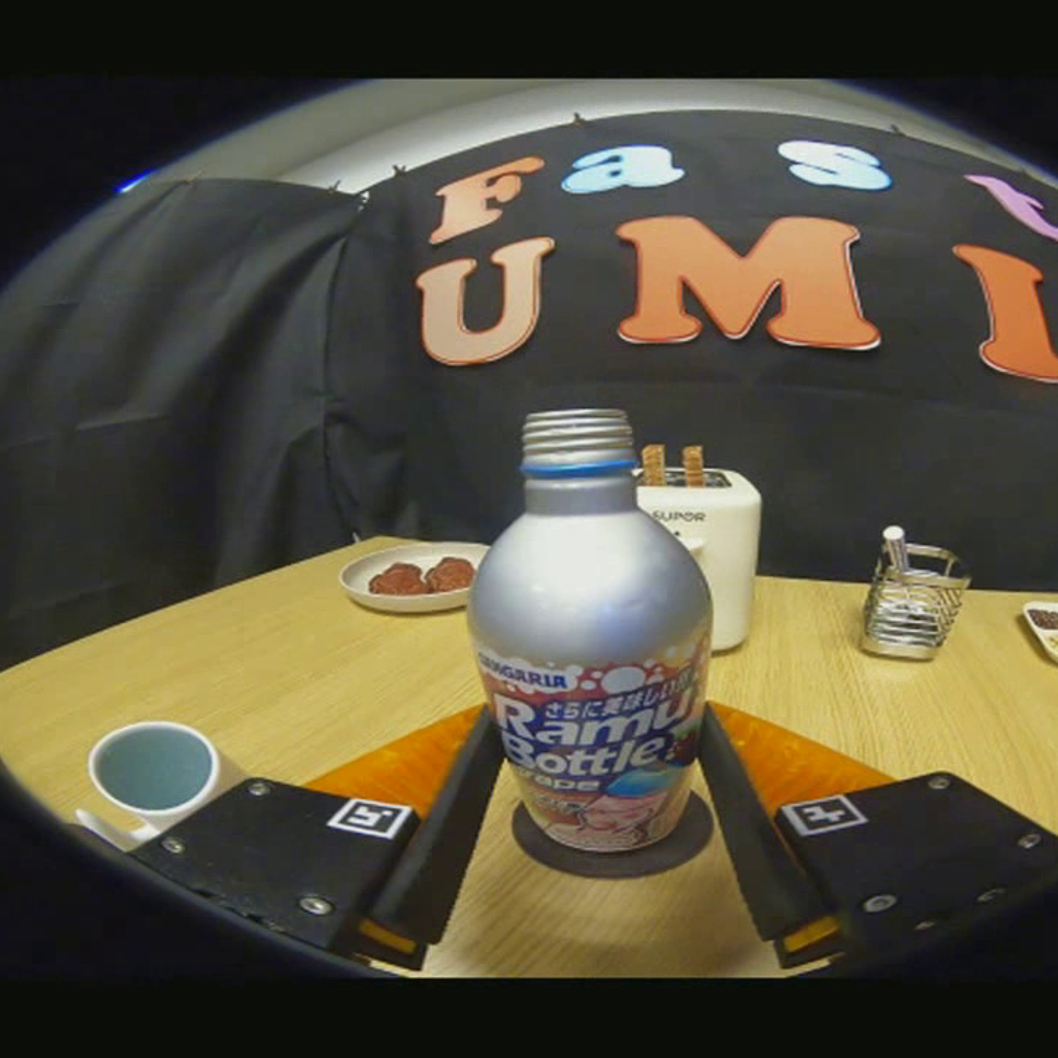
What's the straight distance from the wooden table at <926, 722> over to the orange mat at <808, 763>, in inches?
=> 10.3in
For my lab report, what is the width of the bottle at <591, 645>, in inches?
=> 2.3in
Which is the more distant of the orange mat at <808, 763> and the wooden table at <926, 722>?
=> the wooden table
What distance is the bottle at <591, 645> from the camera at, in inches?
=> 4.0in
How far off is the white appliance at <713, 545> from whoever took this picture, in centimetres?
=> 36.6cm
